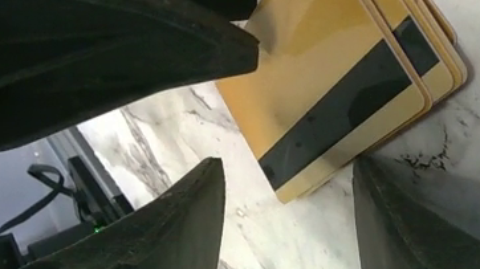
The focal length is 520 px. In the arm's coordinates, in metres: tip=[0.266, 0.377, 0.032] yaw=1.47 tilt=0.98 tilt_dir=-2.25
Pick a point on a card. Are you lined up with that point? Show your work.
Card: at (330, 89)
Where the gripper would land, going straight down: (323, 152)
Offset right in the image ≈ 0.004 m
Offset up in the image ≈ 0.021 m
Image right, in the arm's axes = (cos(yaw), sin(yaw)) = (cos(1.47), sin(1.47)) = (0.101, 0.995)
Image up, in the arm's axes = (-sin(yaw), cos(yaw)) = (-0.995, 0.101)
Move = offset right × image right + offset up × image up = 0.004 × (0.101, 0.995) + 0.021 × (-0.995, 0.101) = (-0.020, 0.006) m
Target = tip + move = (0.266, 0.377) + (-0.020, 0.006) = (0.246, 0.383) m
Distance to move = √((-0.020)² + 0.006²) = 0.021 m
Lined up (within 0.02 m)? 0.021 ≥ 0.02, so no
